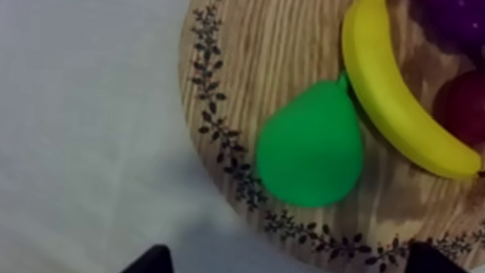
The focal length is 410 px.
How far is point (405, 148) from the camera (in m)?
0.260
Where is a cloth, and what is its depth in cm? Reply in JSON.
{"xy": [58, 141], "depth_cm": 33.5}
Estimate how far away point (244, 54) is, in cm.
28.8
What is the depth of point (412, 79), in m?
0.277
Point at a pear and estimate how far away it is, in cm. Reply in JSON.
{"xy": [310, 151], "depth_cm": 24.8}
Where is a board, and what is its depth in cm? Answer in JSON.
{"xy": [247, 46], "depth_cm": 28.7}
